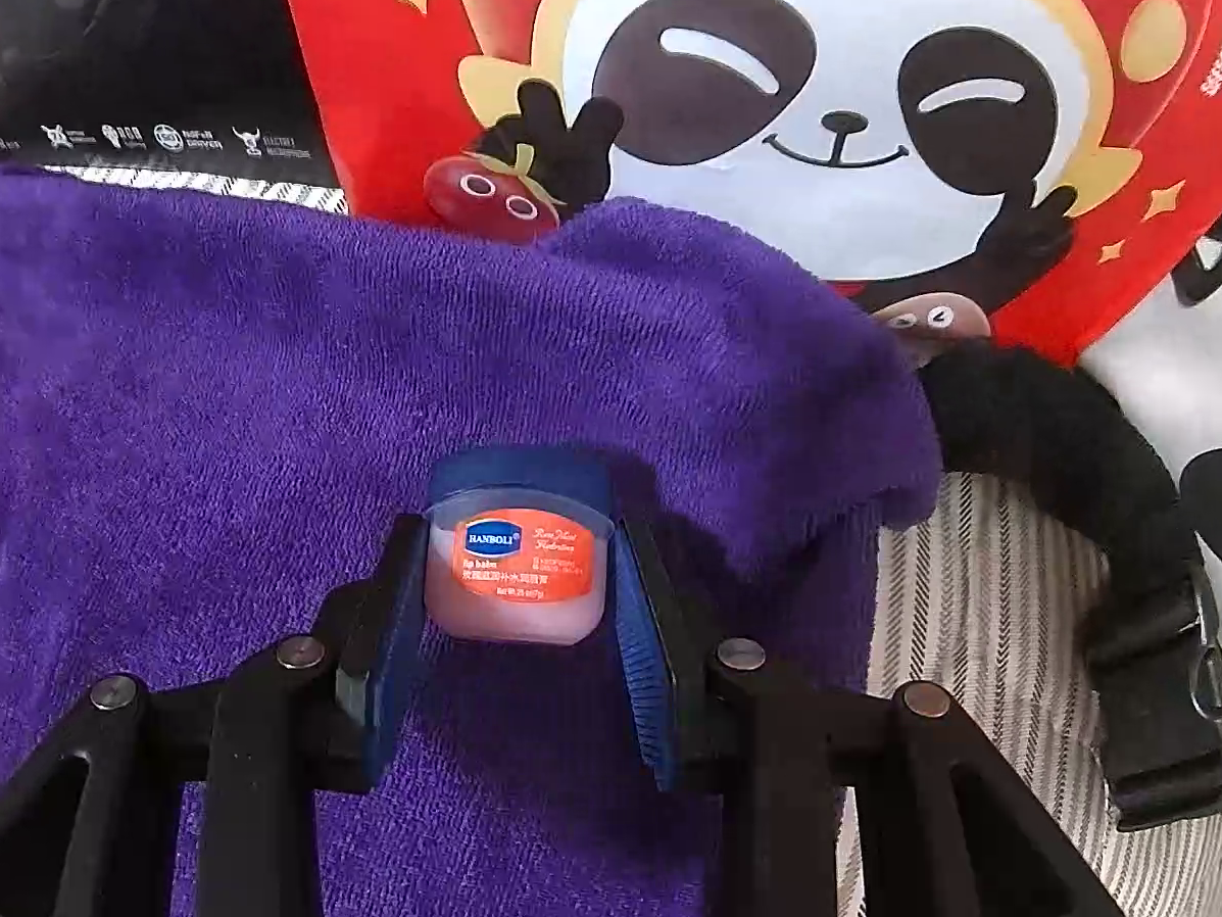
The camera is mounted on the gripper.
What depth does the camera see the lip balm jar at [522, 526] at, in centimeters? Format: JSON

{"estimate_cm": 10.9}

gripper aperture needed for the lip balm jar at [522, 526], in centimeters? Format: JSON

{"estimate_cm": 3.3}

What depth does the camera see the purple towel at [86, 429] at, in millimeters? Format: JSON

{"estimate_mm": 138}

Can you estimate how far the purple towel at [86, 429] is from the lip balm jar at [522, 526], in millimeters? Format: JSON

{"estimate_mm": 120}

